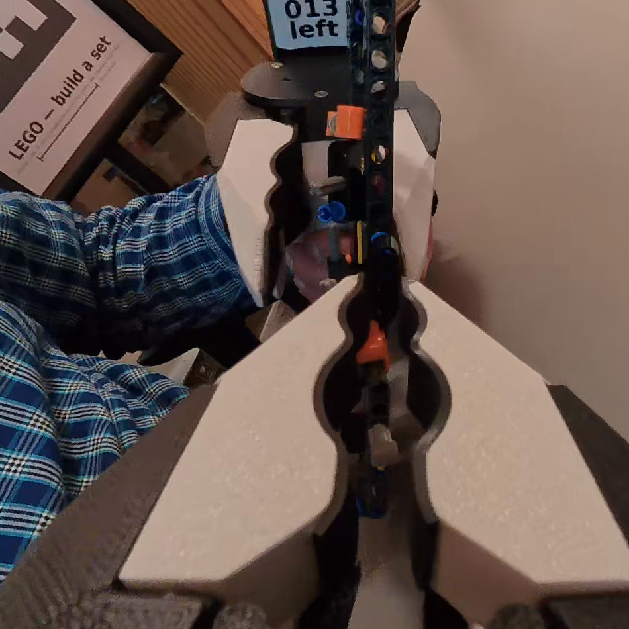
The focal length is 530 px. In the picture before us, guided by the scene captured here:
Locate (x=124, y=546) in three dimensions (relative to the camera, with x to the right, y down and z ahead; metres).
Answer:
(-0.023, 0.029, 0.070)

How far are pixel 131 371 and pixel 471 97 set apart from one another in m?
0.308

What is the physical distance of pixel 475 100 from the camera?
1.255 feet

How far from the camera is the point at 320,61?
0.866ft

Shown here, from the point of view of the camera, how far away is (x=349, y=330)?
112mm

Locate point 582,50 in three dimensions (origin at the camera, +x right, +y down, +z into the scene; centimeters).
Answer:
(16.7, -16.3, 31.3)

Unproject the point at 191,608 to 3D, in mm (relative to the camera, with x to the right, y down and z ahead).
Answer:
(-13, 33, 62)

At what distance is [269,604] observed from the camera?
67 millimetres

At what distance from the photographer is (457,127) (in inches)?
14.83

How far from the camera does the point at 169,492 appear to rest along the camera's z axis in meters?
0.077

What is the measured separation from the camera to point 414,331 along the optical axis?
11.5 centimetres

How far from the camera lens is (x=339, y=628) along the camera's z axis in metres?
0.187

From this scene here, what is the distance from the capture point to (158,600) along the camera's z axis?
0.064 m
